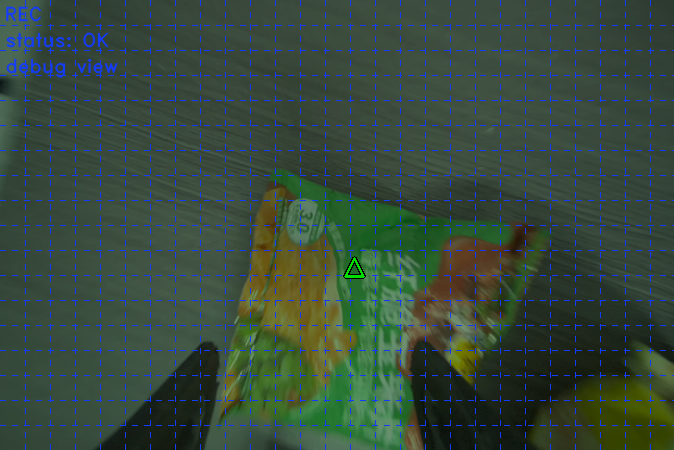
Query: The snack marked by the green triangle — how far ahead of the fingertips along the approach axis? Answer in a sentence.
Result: It's 4.3 cm.
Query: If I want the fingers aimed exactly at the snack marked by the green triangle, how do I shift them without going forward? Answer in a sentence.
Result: Jog 2.2 cm to the right and 0.4 cm up.
